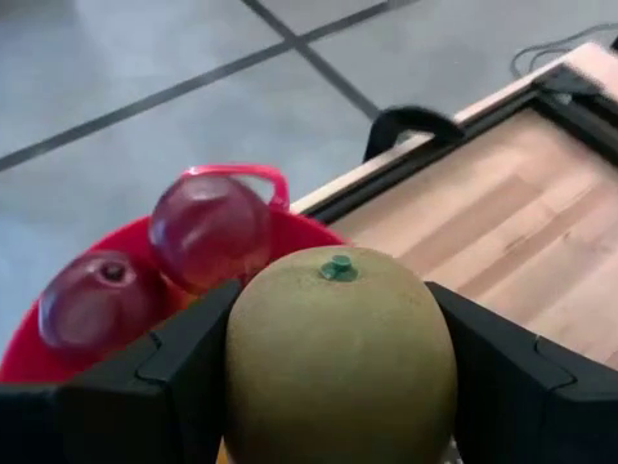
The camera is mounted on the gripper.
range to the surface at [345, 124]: 171 centimeters
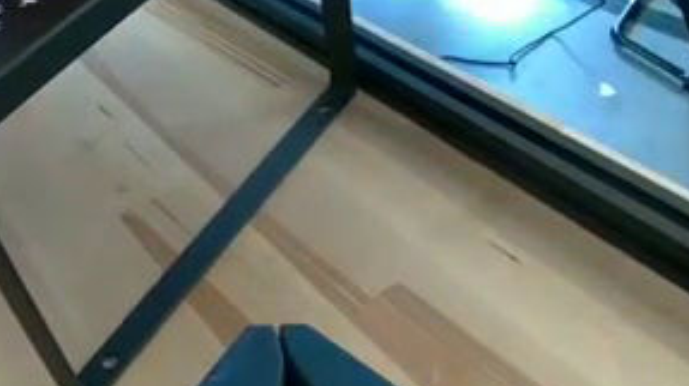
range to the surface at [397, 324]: 30 centimeters
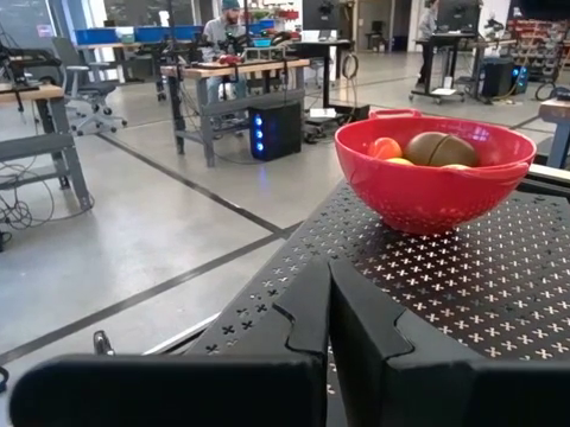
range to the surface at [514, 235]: 30 centimeters
